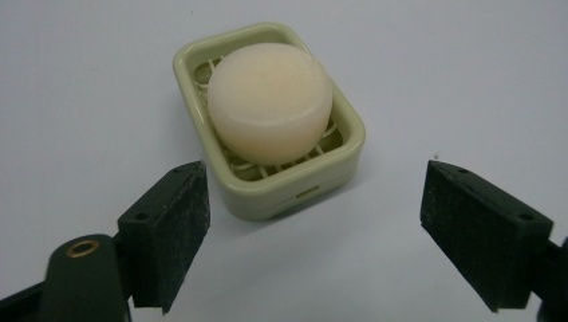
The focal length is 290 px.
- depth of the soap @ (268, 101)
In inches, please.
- 5.6in.
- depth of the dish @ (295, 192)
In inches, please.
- 6.0in.
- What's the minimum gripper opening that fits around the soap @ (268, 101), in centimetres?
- 6.3cm.
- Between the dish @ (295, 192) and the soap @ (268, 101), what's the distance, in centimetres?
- 4.9cm.
